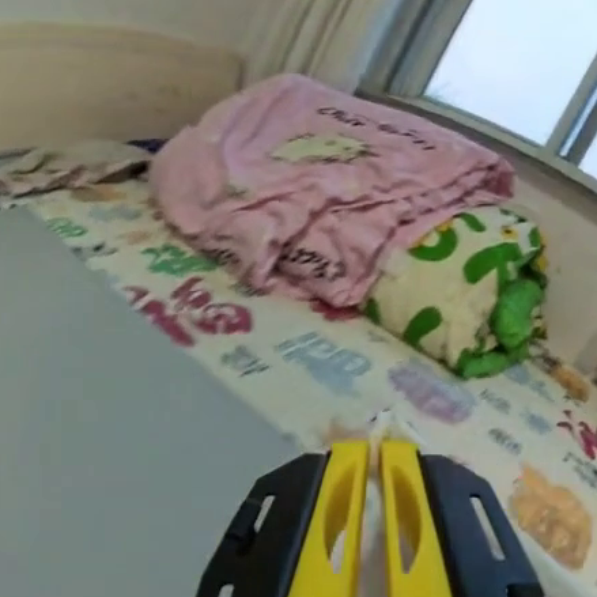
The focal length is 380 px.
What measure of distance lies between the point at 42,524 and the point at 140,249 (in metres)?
0.74

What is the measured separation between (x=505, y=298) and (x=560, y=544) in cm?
71.6

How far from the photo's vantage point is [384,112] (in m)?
1.24

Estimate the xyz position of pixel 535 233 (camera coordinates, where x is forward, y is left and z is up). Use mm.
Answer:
(1045, -694, 246)

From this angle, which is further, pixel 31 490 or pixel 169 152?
pixel 169 152

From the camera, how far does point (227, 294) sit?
83.8 cm

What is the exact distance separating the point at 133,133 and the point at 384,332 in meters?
1.80

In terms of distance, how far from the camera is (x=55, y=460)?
0.37 m

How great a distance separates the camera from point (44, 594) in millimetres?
235

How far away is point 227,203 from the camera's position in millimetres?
1007

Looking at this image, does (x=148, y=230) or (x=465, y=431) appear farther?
(x=148, y=230)

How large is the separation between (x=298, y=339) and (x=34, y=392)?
0.47 meters

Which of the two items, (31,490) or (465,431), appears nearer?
(31,490)

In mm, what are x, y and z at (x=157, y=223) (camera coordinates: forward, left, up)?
(1145, 419, 239)

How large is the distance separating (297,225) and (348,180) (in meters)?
0.19

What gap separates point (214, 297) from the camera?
0.81 meters

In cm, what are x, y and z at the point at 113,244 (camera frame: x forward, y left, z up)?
(94.5, 46.2, 16.1)

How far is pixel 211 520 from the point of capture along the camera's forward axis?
0.35 m

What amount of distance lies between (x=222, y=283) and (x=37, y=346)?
430mm

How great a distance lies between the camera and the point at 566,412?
0.84 metres

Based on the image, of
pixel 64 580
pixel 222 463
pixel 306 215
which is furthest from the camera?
pixel 306 215

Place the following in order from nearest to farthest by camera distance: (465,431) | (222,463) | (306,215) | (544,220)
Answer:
(222,463), (465,431), (306,215), (544,220)

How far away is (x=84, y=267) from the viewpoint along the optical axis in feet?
2.62
